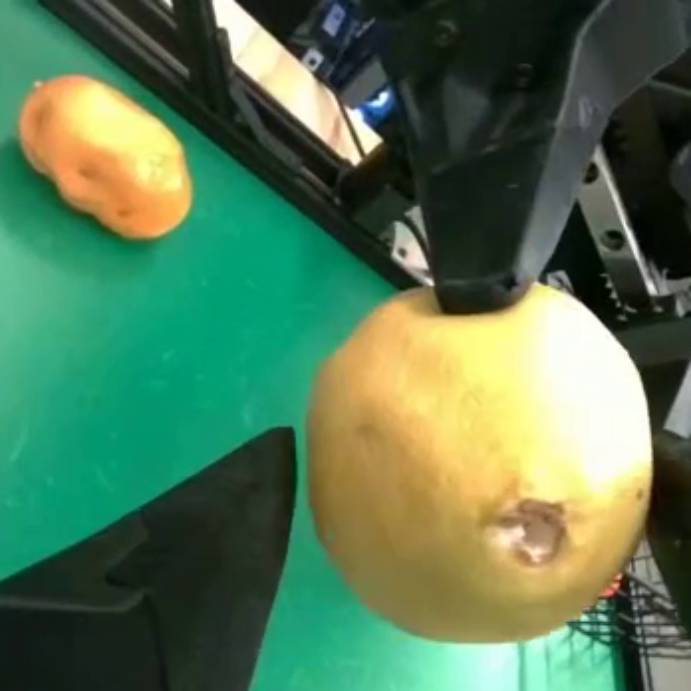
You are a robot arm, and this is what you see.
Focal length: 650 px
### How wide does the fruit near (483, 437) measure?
4.9 cm

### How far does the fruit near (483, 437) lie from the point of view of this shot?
8.1 cm

